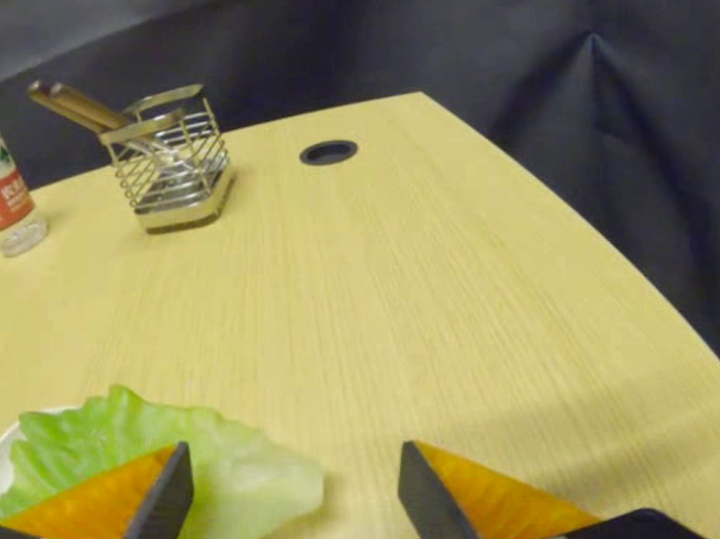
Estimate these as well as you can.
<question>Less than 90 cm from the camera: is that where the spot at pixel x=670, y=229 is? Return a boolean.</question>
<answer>True</answer>
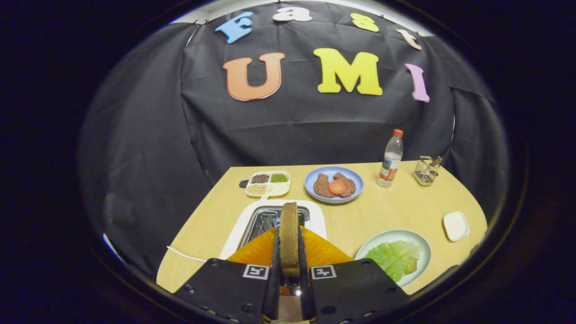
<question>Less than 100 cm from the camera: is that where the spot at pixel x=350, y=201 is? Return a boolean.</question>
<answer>True</answer>
